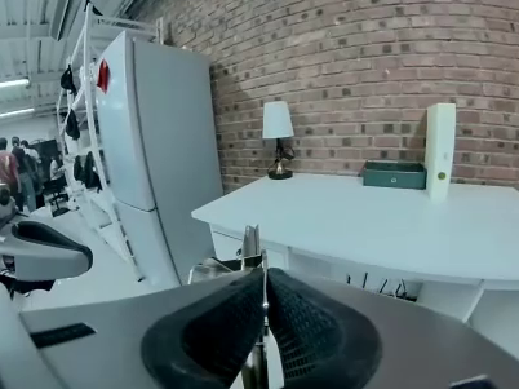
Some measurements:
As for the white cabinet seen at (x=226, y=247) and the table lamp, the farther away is the table lamp.
